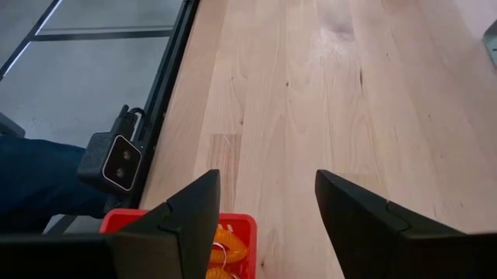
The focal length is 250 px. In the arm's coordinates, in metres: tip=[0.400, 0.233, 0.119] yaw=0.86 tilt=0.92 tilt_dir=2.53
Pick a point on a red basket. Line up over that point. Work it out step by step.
Red basket: pixel (238, 223)
Going straight down, the gripper lands at: (278, 236)
Offset right in the picture ≈ -0.027 m
Offset up in the picture ≈ 0.001 m
Picture right, in the arm's axes = (cos(yaw), sin(yaw)) = (cos(0.86), sin(0.86)) = (0.652, 0.758)
Picture up, in the arm's axes = (-sin(yaw), cos(yaw)) = (-0.758, 0.652)
Move = offset right × picture right + offset up × picture up = -0.027 × (0.652, 0.758) + 0.001 × (-0.758, 0.652) = (-0.018, -0.020) m
Goal = tip + move = (0.400, 0.233) + (-0.018, -0.020) = (0.382, 0.213) m
Distance to move = √((-0.018)² + (-0.020)²) = 0.027 m
Lined up before moving (within 0.02 m)? 0.027 ≥ 0.02, so no
